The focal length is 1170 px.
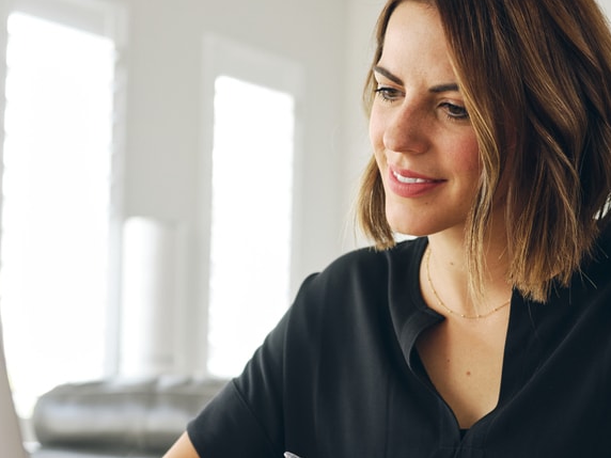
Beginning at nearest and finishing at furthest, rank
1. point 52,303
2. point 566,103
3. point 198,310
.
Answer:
point 566,103
point 52,303
point 198,310

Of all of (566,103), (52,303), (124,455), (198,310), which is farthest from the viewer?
(198,310)

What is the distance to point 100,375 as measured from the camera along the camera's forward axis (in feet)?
16.5

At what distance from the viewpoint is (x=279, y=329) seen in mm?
1351

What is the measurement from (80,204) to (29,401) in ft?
2.83

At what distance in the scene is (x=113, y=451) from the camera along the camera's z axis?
7.40 ft

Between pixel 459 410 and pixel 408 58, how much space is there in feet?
1.18

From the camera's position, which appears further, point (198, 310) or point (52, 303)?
point (198, 310)

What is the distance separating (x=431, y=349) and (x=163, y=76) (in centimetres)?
433

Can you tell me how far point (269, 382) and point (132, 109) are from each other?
405 centimetres

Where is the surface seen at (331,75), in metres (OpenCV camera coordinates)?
(0.15, -0.87, 6.65)

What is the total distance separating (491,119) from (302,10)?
541 cm

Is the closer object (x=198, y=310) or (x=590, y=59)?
(x=590, y=59)

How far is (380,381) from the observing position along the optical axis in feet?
3.97

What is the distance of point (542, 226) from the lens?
1.17 m

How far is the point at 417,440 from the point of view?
1.15 metres

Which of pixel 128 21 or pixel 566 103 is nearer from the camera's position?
pixel 566 103

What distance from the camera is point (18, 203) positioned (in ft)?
15.1

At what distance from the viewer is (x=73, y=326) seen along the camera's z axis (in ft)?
15.9

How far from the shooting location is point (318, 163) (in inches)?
255

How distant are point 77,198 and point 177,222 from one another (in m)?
0.43

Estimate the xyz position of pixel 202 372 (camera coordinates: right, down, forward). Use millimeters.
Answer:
(-495, 687, 5590)

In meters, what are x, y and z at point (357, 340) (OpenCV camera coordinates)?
(0.06, 0.12, 1.28)
